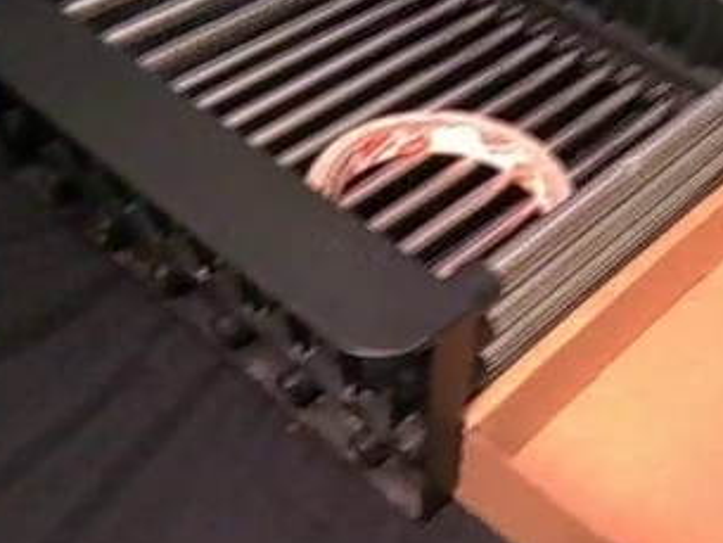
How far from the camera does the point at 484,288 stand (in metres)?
0.219

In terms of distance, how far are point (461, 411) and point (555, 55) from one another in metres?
0.228

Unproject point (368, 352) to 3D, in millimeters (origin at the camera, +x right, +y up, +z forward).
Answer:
(2, -17, 196)

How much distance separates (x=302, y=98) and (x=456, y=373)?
20.4 centimetres

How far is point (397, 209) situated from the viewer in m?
0.338

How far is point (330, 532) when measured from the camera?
263 millimetres

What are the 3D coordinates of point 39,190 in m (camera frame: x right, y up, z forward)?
(-0.118, 0.028, 0.366)

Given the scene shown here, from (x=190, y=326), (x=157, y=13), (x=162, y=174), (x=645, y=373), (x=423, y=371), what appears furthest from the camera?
(x=157, y=13)

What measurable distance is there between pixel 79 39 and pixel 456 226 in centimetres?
13.5

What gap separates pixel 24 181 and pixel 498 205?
0.178 meters

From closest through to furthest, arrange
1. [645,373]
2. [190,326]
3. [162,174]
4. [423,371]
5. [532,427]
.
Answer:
[423,371]
[162,174]
[532,427]
[645,373]
[190,326]

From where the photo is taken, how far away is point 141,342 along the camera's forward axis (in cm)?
31.7

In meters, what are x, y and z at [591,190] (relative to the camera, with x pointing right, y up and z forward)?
(0.061, 0.021, 0.248)

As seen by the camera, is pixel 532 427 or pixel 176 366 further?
pixel 176 366

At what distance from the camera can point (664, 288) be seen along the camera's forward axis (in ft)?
0.996

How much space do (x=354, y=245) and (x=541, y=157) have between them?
142 millimetres

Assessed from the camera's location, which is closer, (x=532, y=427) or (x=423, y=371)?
(x=423, y=371)

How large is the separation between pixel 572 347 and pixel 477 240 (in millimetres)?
72

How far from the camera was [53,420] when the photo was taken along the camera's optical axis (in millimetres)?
295

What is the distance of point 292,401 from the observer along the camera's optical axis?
0.948ft

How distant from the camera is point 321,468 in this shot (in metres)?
0.279

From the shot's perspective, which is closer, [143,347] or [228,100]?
[143,347]

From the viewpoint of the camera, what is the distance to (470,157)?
357mm
